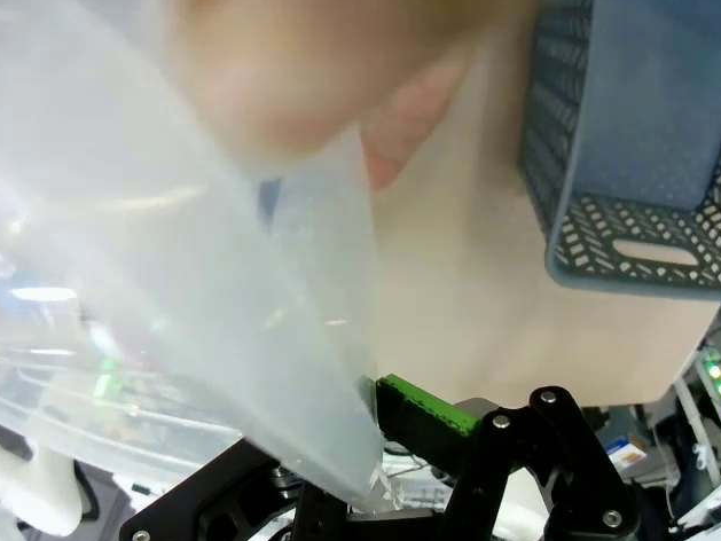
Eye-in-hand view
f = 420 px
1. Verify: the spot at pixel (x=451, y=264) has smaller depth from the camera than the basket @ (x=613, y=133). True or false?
false
